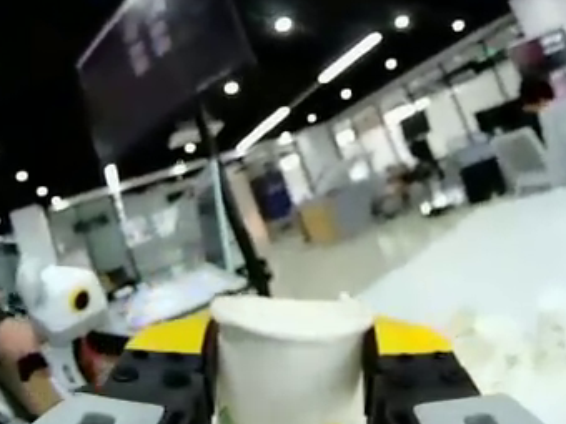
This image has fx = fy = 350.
* **camera range to the point at <137, 368>:** 0.08 m
* **the point at <398, 340> z distance from camera:** 0.09 m
* **more distant of the point at <277, 343> / the point at <253, 110>:** The point at <253, 110>
* **Euclidean distance the point at <323, 132> to the point at <137, 368>:** 5.75 m
